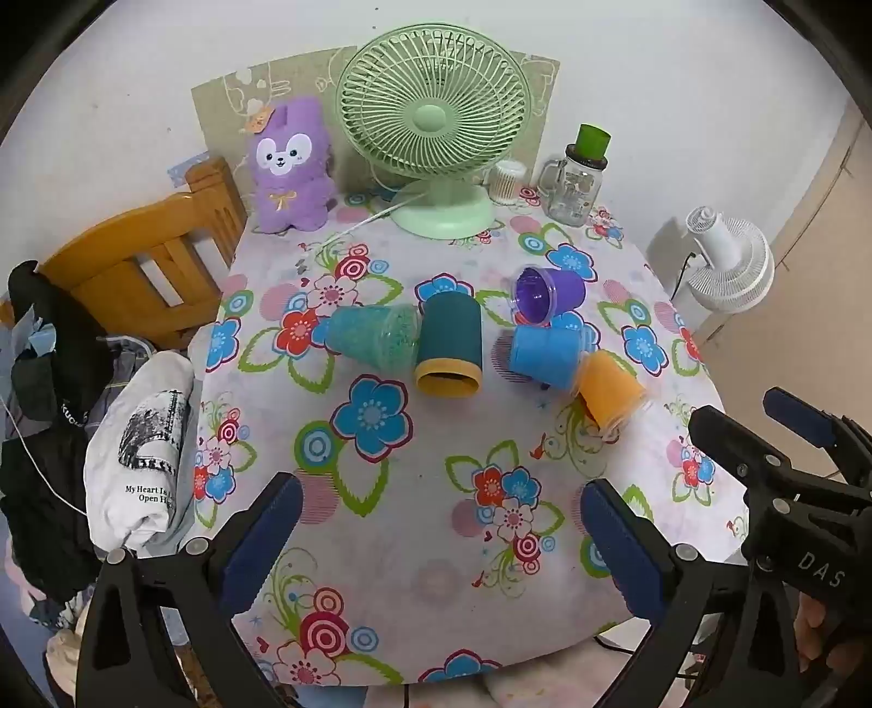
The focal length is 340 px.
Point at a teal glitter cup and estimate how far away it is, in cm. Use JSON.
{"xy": [374, 336], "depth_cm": 31.7}
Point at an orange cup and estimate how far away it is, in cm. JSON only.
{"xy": [611, 395], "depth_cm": 31.1}
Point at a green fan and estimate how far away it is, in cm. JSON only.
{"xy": [434, 131], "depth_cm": 28.6}
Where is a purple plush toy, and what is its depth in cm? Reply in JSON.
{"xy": [292, 164], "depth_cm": 38.1}
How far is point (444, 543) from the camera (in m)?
0.289
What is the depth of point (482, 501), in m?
0.309
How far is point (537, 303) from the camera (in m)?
0.406
